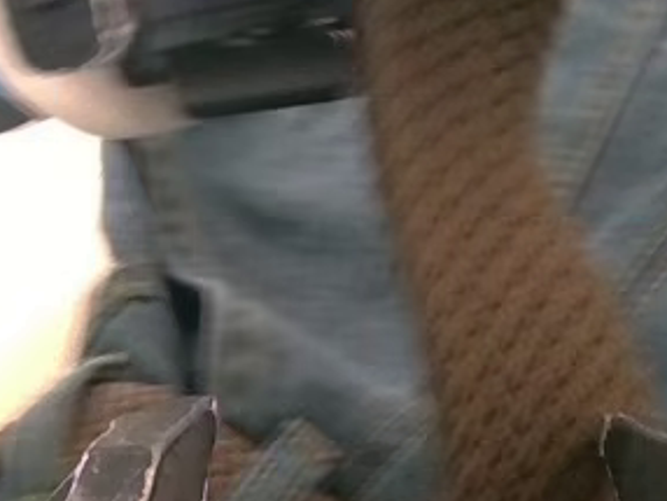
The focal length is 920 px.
Measured from the camera, the farther of pixel (166,171) and the braided belt at (481,304) is pixel (166,171).
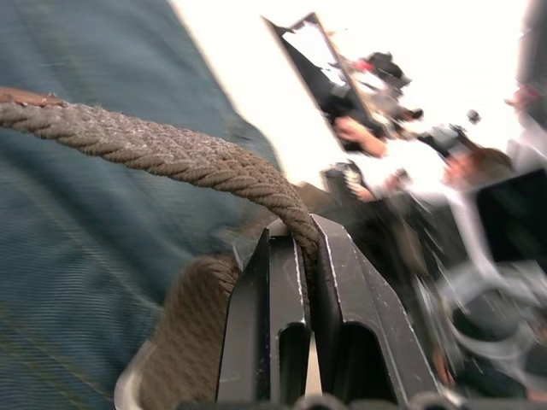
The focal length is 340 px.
Measured from the camera, the farther of the belt at (161,153) and pixel (502,330) is pixel (502,330).
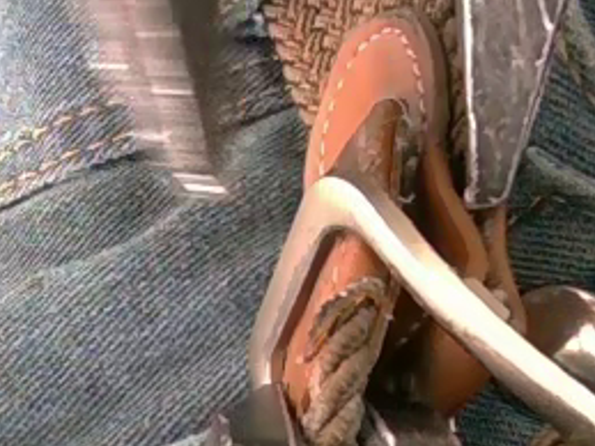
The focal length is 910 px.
Measured from the camera, the farther of the buckle at (467,320) and pixel (31,306) is pixel (31,306).
